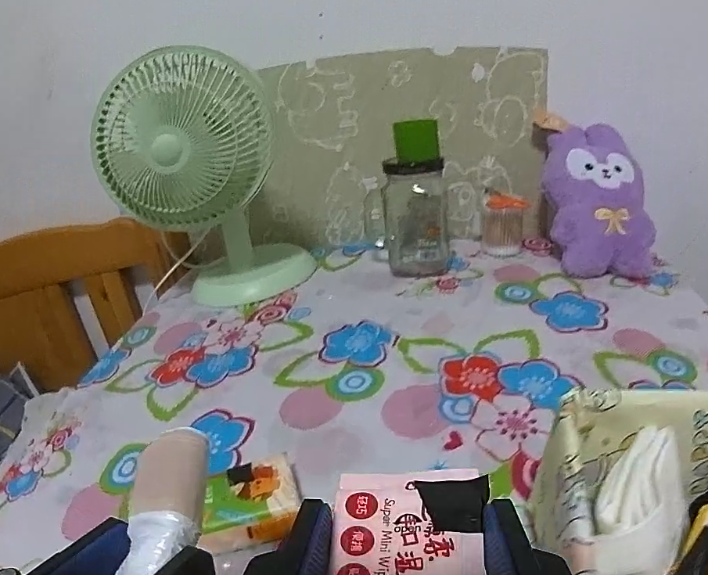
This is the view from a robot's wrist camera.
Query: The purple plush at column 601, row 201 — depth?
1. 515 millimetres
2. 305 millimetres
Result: 1
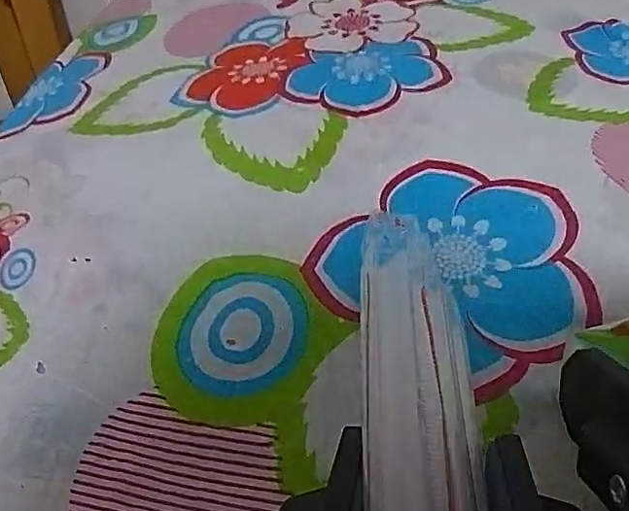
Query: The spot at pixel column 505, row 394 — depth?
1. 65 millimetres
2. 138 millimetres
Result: 2
